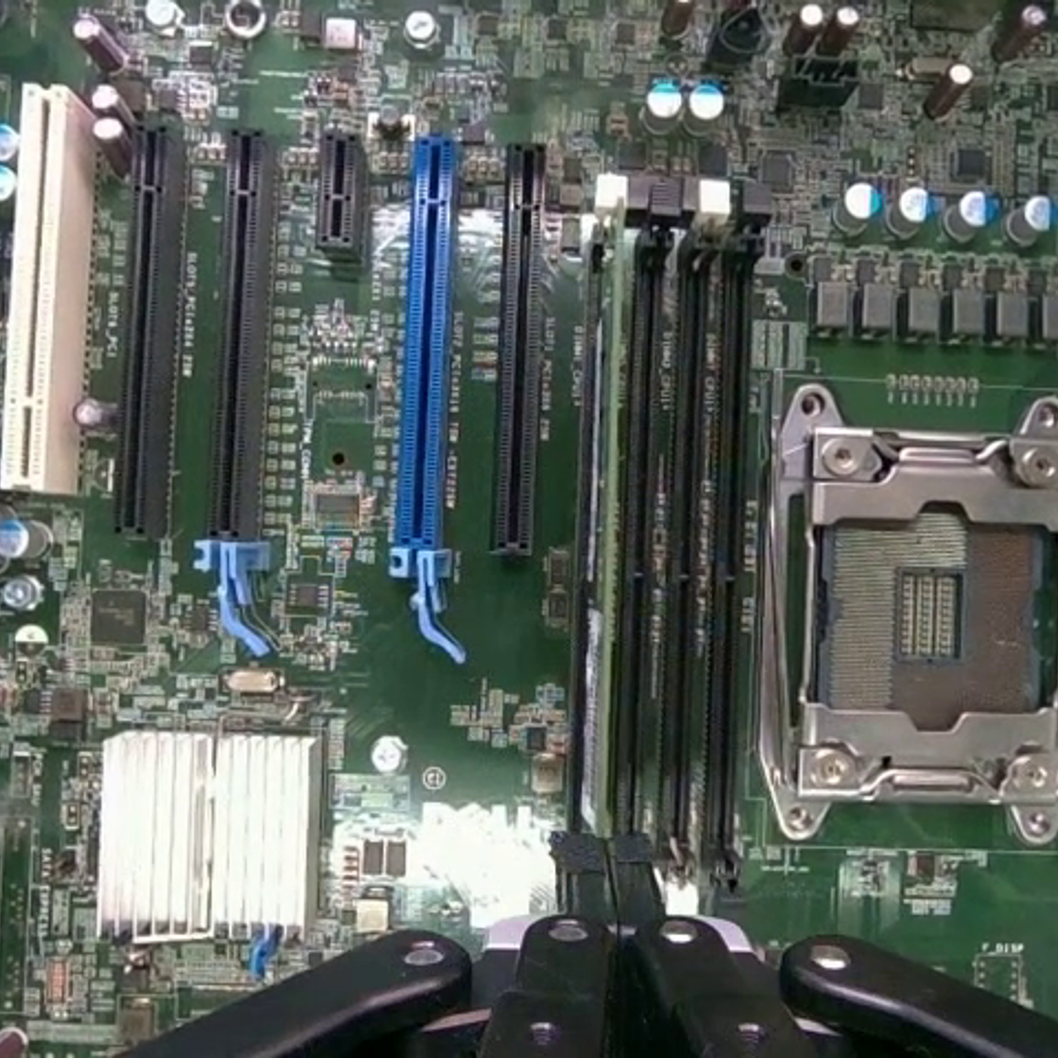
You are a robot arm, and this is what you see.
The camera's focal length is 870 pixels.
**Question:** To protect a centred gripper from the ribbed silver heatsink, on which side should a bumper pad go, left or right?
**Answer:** Left.

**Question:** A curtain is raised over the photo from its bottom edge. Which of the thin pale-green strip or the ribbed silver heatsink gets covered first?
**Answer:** The ribbed silver heatsink.

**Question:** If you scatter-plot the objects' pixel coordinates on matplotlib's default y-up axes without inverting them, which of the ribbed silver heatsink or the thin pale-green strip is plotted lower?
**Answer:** The thin pale-green strip.

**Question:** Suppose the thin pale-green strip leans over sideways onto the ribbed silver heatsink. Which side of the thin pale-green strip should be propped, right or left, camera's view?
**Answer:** Left.

